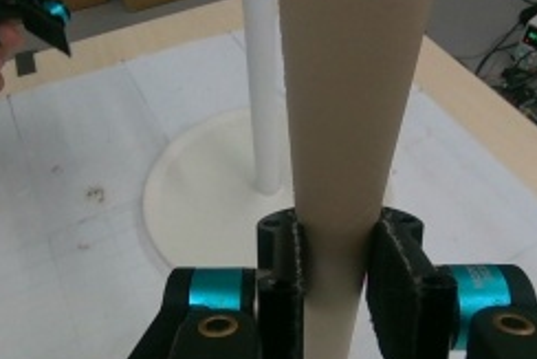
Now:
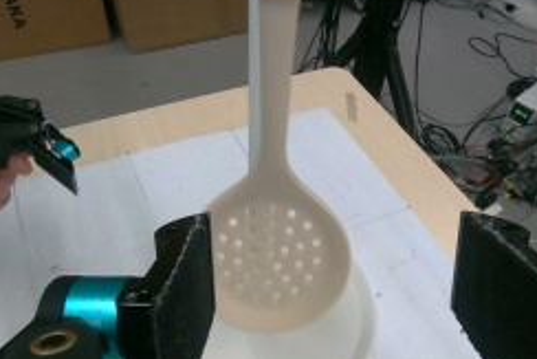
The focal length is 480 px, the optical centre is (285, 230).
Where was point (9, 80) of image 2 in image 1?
hidden
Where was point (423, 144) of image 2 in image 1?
hidden
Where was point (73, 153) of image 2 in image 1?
[63, 13]
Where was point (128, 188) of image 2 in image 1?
[127, 92]
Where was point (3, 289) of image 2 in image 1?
[5, 191]
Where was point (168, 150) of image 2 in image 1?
[165, 55]
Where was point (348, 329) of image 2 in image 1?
hidden
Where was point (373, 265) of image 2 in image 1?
hidden
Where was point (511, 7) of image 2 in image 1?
out of view
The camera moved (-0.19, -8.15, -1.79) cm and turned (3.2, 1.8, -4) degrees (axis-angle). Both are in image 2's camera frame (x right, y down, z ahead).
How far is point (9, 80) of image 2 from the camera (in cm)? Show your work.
Match in image 1: hidden, so can't triangulate
Depth ≈ 169.2 cm
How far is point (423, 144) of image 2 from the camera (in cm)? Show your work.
Match in image 1: hidden, so can't triangulate
Depth ≈ 155.9 cm
